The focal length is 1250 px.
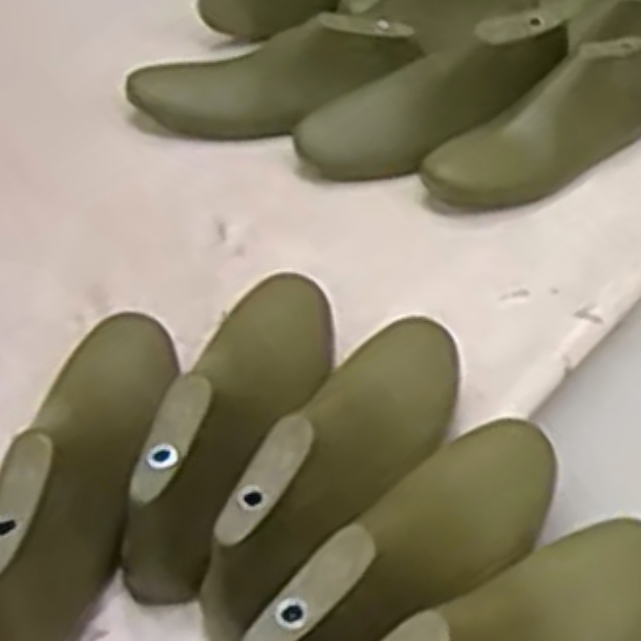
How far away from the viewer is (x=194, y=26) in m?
1.205

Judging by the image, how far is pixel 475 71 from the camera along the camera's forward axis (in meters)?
1.054

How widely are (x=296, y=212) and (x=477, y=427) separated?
30.3 cm

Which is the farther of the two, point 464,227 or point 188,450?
point 464,227

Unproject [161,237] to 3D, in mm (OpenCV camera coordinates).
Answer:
(-125, -67, 1004)

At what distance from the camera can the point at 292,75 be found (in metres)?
1.094

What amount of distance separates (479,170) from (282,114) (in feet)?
0.613

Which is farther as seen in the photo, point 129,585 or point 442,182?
point 442,182

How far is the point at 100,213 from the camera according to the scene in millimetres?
1022

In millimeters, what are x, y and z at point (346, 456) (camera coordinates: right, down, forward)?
(16, 80, 751)

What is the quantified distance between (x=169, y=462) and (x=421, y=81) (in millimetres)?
459

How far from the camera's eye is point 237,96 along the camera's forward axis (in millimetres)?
1101

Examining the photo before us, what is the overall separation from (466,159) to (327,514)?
0.433 m

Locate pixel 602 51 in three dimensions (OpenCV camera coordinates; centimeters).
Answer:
(24.9, -23.7, 106.8)

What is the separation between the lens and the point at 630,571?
722mm

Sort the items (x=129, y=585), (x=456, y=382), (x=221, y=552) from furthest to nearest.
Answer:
(x=456, y=382)
(x=129, y=585)
(x=221, y=552)

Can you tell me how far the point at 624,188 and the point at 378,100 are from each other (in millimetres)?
224

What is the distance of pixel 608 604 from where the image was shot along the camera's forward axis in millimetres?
706

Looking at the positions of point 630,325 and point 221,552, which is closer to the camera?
point 221,552

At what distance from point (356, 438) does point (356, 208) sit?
1.043ft

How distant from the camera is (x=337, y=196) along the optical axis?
1046 mm

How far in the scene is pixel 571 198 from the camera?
1.028 metres

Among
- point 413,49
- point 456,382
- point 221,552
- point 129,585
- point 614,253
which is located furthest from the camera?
point 413,49
